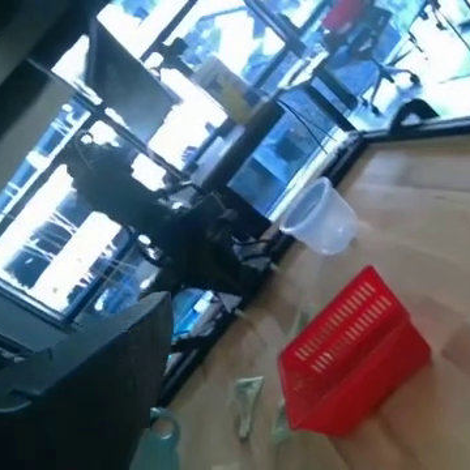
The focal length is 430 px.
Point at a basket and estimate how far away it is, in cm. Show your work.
Position in the image: (351, 340)
Edge pixels: (286, 414), (403, 308)
Size in pixels = sqrt((403 - 286)^2 + (414 - 308)^2) = 158 px
True size: about 16.5 cm
Depth = focal length * true size / size in pixels = 430 * 16.5 / 158 = 44.9 cm
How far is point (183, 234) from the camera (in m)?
0.565
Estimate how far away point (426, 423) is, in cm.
35.0
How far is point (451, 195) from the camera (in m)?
0.527
